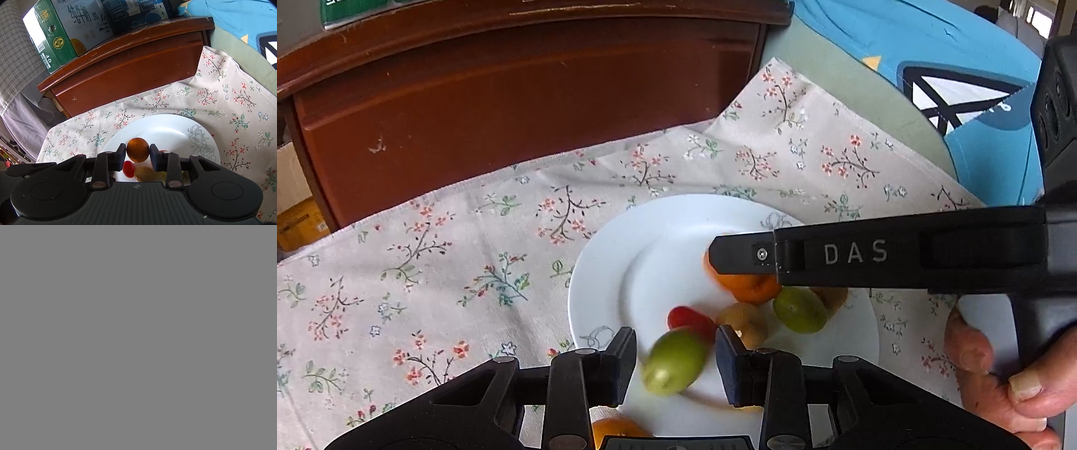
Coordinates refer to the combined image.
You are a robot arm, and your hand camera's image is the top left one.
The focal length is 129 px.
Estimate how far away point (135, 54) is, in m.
0.263
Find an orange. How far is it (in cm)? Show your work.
Position in the image: (138, 149)
Endpoints: (136, 137), (138, 162)
Apparent size = √((138 - 136)² + (162 - 137)²) = 25 px
Physical size ≈ 2.9 cm
Depth = focal length × physical size / apparent size = 129 × 2.9 / 25 = 15.0 cm
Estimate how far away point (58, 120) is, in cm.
55.5
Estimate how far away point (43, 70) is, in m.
0.521
